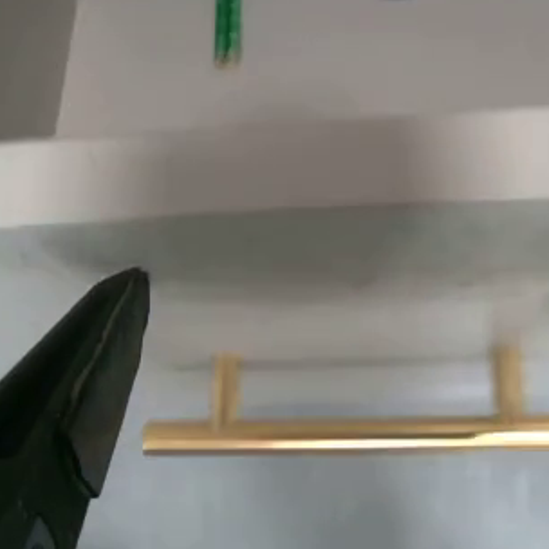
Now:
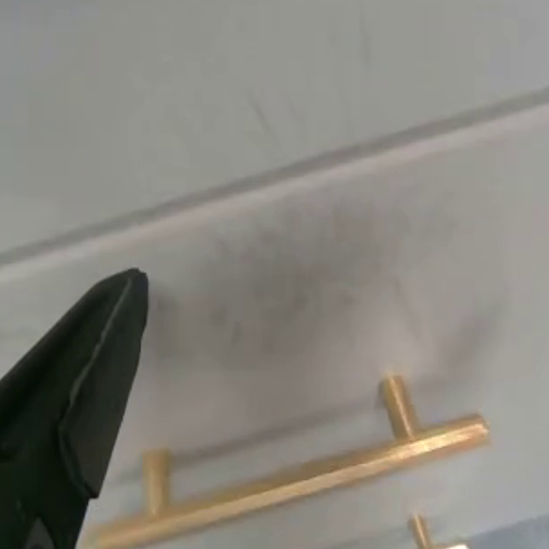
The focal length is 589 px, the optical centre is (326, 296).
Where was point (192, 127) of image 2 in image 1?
out of view
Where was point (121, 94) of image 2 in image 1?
out of view
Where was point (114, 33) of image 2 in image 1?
out of view
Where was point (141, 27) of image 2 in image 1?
out of view
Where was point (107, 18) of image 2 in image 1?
out of view
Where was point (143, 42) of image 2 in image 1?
out of view
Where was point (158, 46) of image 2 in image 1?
out of view
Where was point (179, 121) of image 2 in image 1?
out of view
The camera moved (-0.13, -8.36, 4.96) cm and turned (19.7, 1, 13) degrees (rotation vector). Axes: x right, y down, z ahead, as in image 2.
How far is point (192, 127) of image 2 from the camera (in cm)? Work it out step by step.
Match in image 1: out of view, so can't triangulate
Depth by eye: about 13.2 cm
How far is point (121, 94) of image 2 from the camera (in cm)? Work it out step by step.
Match in image 1: out of view, so can't triangulate
Depth by eye: about 12.1 cm
